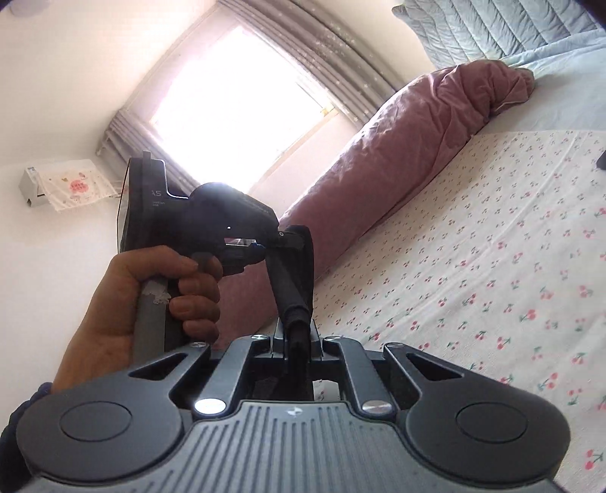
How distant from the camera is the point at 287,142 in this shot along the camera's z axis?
251.1 cm

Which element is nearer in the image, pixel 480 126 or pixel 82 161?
pixel 480 126

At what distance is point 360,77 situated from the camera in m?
2.07

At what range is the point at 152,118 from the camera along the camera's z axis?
2353 mm

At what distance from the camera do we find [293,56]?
2.02 meters

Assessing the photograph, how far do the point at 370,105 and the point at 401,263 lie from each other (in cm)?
221.2

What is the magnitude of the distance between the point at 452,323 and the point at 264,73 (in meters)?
2.73

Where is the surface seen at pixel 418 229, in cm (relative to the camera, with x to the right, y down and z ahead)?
(24.3, -5.7, 51.5)

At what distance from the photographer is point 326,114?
236.5cm

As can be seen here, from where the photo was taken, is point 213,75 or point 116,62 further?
point 213,75

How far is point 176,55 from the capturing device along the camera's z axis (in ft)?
6.94

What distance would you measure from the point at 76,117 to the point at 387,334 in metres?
2.87

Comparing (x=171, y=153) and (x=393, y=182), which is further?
(x=171, y=153)

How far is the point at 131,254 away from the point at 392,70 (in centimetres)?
271.5

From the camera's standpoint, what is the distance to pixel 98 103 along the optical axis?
6.160 feet

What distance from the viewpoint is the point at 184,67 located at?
2175mm

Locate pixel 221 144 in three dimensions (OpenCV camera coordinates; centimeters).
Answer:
(-70.9, -110.3, 252.1)
